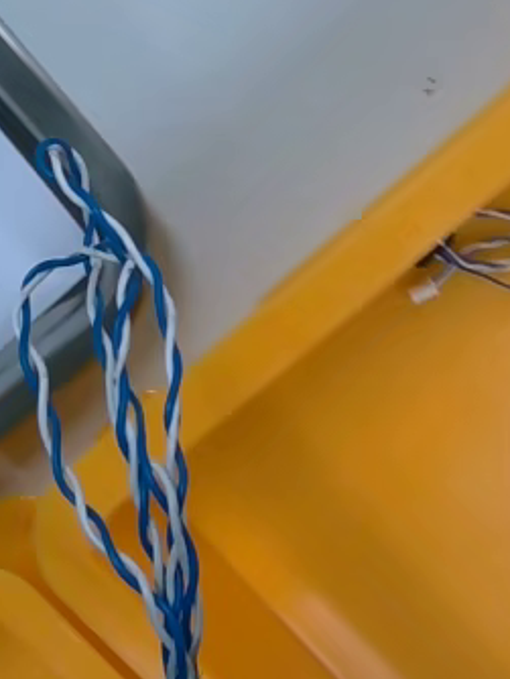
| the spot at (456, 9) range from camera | 0.251 meters |
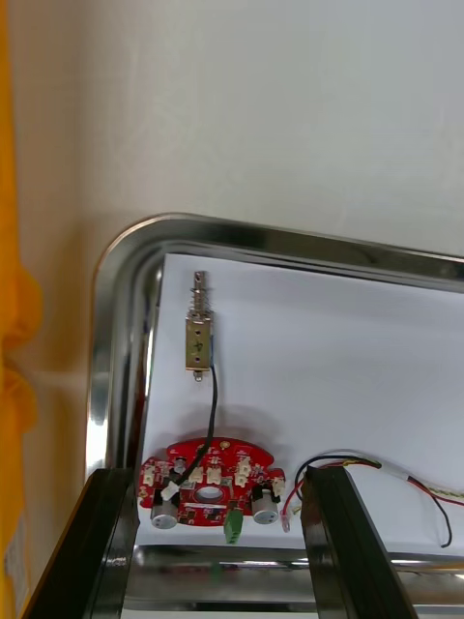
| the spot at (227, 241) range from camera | 0.167 meters |
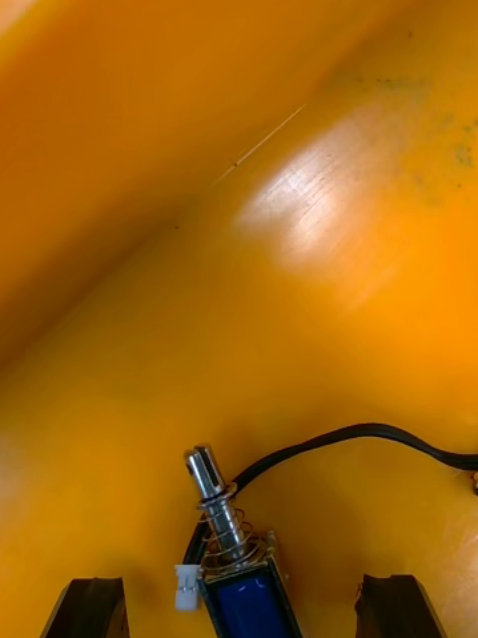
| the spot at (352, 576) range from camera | 0.108 meters |
